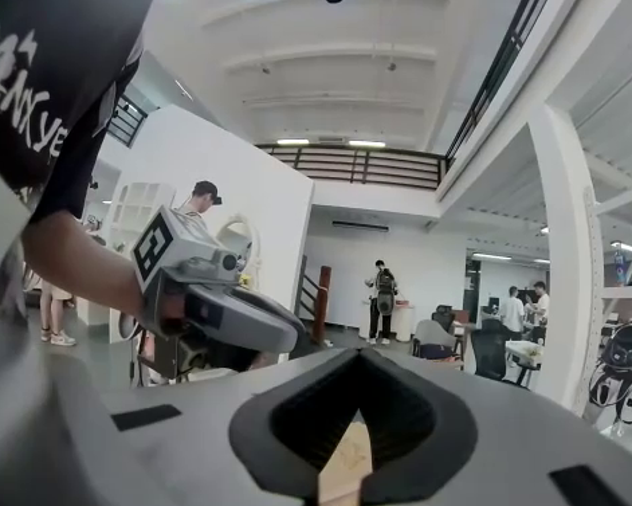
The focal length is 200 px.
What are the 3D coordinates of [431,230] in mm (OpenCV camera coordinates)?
(2489, -512, 3932)

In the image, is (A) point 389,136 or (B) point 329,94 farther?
(A) point 389,136

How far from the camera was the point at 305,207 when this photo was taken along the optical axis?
2024 millimetres

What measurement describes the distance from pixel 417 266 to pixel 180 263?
4474 mm

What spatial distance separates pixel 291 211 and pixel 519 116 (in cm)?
218.7

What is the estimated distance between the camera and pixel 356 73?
3915mm

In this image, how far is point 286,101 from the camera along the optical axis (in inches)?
213.76

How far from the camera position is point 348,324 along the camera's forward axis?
4.225m

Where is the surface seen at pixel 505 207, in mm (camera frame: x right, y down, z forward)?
(3056, -783, 2400)

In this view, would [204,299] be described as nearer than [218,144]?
Yes

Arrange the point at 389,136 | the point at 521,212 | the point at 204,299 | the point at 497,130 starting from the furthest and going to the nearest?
the point at 389,136 → the point at 521,212 → the point at 497,130 → the point at 204,299

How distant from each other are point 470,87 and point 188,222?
5486 mm

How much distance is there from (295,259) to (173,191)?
6.661ft

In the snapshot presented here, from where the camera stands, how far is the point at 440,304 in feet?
12.274

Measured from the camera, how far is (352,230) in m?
4.513

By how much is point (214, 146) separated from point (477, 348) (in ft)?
12.921

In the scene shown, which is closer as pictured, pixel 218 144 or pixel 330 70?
pixel 218 144

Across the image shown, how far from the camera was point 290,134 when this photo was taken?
701.5 cm

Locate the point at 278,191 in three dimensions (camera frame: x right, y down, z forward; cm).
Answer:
(-40.3, -64.1, 211.1)

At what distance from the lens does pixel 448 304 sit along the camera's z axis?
3692 mm

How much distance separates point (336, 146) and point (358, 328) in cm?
380.3

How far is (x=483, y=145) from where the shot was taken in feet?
4.896

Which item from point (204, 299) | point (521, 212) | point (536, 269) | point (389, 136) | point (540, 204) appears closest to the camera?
point (204, 299)
